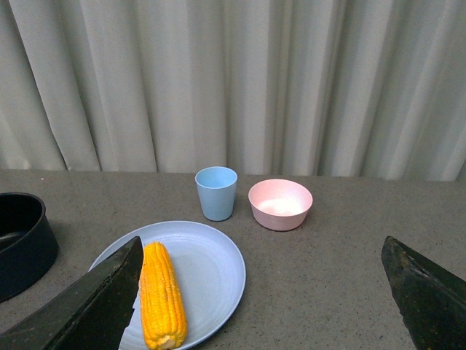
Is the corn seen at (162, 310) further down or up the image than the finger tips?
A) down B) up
A

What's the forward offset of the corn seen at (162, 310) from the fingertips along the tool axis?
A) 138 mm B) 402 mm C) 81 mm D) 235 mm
A

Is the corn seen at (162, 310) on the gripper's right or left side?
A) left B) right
A

